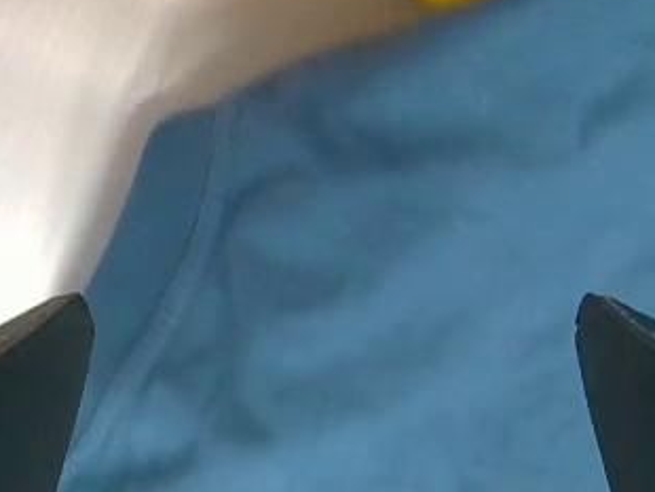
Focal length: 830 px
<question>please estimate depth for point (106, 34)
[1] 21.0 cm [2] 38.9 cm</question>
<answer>[1] 21.0 cm</answer>
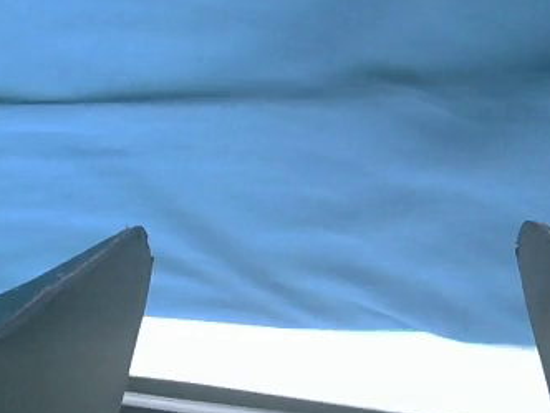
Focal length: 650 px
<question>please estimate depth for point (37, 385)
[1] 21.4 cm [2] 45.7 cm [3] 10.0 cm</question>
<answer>[3] 10.0 cm</answer>
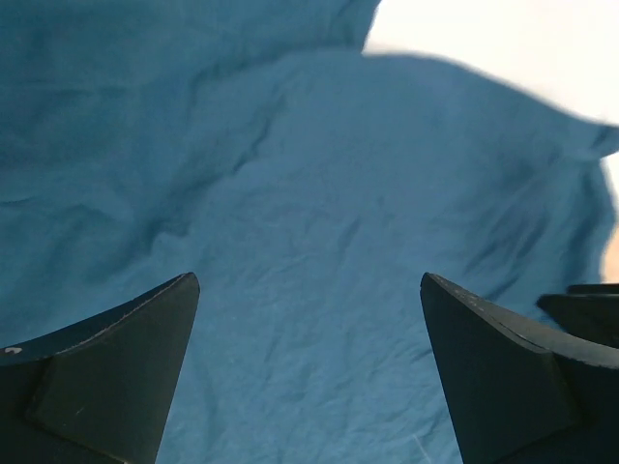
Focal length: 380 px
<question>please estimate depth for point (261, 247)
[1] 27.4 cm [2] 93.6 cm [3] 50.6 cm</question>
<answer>[1] 27.4 cm</answer>
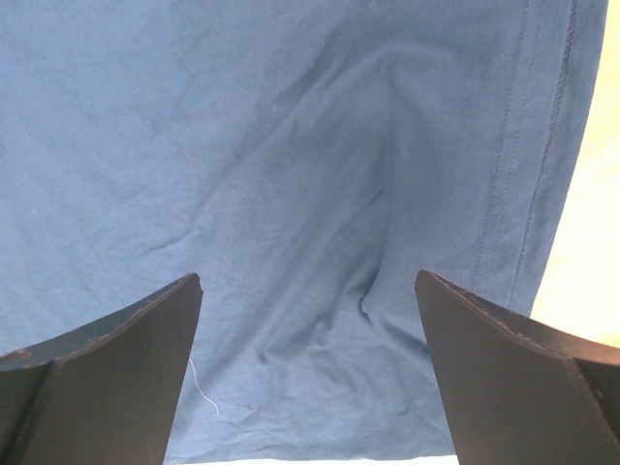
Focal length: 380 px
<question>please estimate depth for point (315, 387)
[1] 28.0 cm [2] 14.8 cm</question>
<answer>[1] 28.0 cm</answer>
